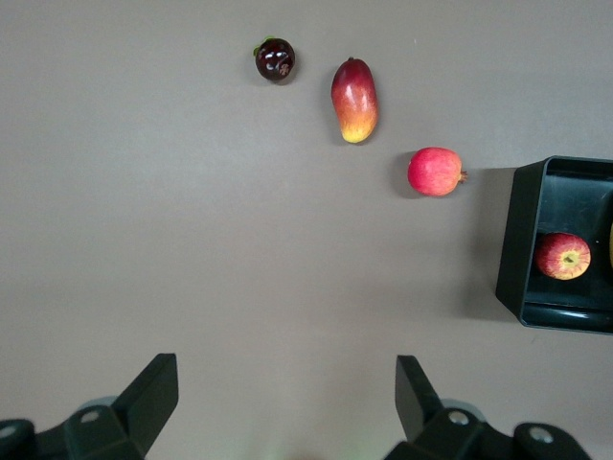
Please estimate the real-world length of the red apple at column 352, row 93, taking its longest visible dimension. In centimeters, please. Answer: 12.2
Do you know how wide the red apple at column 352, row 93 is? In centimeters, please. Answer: 6.6
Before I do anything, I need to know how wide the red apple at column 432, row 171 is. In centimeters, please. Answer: 8.1
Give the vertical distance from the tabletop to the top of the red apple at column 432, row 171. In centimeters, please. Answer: 6.9
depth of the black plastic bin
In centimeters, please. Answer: 59.9
